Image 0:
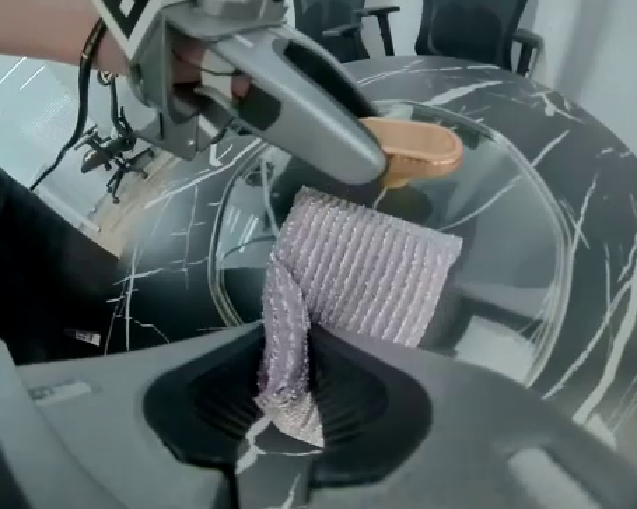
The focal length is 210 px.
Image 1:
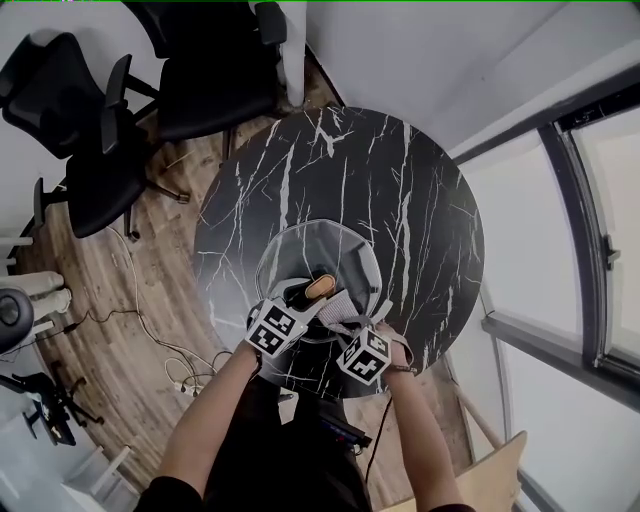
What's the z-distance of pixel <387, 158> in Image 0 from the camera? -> I'd estimate 10.0 centimetres.
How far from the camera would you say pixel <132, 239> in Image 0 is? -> Close to 21.0 centimetres.
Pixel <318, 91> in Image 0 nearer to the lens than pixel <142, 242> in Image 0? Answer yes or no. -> yes
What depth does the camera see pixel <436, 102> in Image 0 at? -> Looks like 22.0 centimetres.
